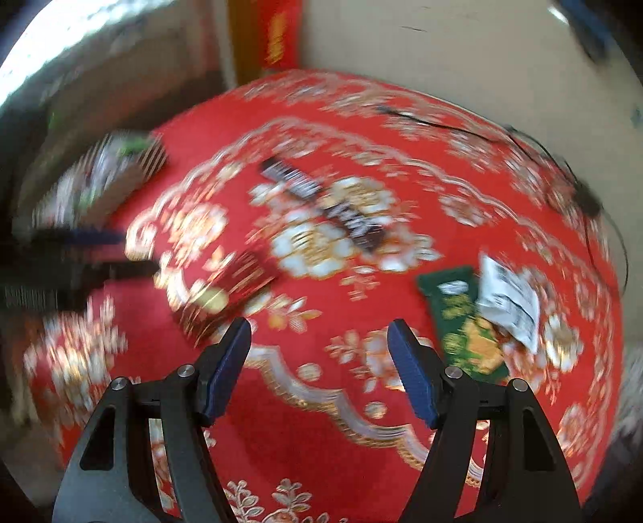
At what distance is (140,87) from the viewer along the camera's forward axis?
14.77 inches

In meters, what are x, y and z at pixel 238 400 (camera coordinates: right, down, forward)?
(-0.050, 0.086, 0.132)

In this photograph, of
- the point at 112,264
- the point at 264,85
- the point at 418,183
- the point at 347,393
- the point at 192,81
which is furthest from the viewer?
the point at 192,81

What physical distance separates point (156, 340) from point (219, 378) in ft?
0.38

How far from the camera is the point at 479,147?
29.6cm

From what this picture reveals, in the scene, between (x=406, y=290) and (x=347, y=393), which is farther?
(x=406, y=290)

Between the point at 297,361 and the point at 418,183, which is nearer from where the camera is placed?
the point at 297,361

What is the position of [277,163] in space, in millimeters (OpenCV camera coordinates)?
(-42, -102, 239)

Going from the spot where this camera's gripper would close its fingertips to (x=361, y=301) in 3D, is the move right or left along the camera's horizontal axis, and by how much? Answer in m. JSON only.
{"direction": "right", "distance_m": 0.029}

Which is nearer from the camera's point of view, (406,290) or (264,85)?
(406,290)

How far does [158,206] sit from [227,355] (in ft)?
0.72

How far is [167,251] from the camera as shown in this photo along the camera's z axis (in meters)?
0.19

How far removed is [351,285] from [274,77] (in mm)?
560

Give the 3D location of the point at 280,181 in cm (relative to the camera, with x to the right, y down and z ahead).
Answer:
(-3.7, -8.0, 23.1)

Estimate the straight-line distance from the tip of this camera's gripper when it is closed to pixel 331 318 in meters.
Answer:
0.03

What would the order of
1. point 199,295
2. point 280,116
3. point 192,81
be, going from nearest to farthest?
point 199,295 < point 280,116 < point 192,81

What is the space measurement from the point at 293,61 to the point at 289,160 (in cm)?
49.2

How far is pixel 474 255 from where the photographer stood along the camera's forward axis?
18.9 centimetres

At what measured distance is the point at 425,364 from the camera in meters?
0.08

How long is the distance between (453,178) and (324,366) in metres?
0.25

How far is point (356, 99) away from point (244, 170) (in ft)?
0.87

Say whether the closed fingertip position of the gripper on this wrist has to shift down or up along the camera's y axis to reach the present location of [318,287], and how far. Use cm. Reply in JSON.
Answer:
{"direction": "up", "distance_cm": 2.0}

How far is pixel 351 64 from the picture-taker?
466 millimetres

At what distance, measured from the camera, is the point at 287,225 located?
0.21 meters

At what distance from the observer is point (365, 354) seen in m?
0.15

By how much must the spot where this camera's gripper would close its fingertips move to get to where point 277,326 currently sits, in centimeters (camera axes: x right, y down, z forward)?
(-2.8, 0.5, 3.0)

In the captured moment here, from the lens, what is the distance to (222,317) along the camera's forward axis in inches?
6.23
